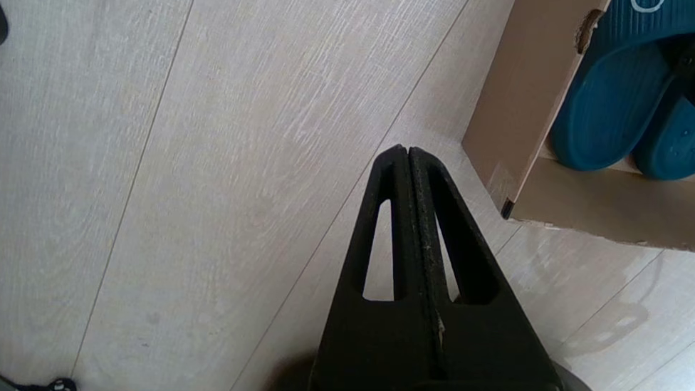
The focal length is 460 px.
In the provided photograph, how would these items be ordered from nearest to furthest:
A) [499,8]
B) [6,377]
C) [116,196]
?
[499,8], [116,196], [6,377]

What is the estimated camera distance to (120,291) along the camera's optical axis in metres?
0.543

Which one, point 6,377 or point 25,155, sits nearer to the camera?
point 25,155

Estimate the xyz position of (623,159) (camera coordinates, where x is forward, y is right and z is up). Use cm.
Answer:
(44.1, 27.1, 3.5)

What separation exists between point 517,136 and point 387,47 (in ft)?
0.437

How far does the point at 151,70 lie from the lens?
1.287 feet

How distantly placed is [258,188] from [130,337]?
0.932 feet

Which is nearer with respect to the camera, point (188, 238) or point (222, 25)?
point (222, 25)

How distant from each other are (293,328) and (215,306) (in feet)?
0.328

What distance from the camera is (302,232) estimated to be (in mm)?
501

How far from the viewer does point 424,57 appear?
1.271ft

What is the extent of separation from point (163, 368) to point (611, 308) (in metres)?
0.596

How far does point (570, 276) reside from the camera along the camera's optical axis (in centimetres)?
55.9

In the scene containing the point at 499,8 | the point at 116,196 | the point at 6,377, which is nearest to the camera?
the point at 499,8

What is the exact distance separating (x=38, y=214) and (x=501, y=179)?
449 mm

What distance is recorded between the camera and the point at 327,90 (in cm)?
40.5

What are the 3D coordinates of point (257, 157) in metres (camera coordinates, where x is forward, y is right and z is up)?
(0.445, -0.086, 0.037)

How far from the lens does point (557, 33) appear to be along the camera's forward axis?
28.8 centimetres

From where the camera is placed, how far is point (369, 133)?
1.416 feet

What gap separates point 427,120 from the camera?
424 mm

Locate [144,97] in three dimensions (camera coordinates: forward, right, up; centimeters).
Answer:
(40.7, -17.7, 8.5)

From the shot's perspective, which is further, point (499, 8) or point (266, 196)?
point (266, 196)

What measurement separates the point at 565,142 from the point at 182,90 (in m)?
0.342
